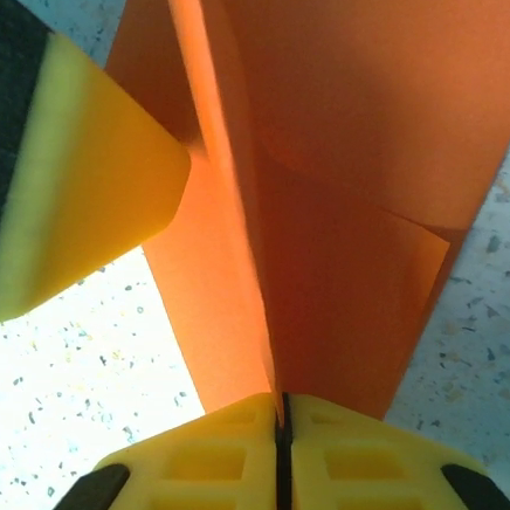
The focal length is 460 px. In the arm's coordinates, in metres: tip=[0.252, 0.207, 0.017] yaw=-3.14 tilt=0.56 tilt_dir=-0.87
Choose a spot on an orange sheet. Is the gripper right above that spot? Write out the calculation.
Orange sheet: pixel (346, 98)
Going straight down, the gripper lands at: (300, 398)
Gap right in the image ≈ 0.012 m
Gap up in the image ≈ 0.064 m
Image right, in the arm's axes = (cos(yaw), sin(yaw)) = (cos(-3.14), sin(-3.14)) = (-1.000, -0.002)
Image up, in the arm's axes = (-sin(yaw), cos(yaw)) = (0.002, -1.000)
Move = gap right × image right + gap up × image up = 0.012 × (-1.000, -0.002) + 0.064 × (0.002, -1.000) = (-0.012, -0.064) m
Goal = tip + move = (0.252, 0.207) + (-0.012, -0.064) = (0.240, 0.143) m
Distance to move = √((-0.012)² + (-0.064)²) = 0.065 m
Lined up (within 0.02 m)? 0.065 ≥ 0.02, so no
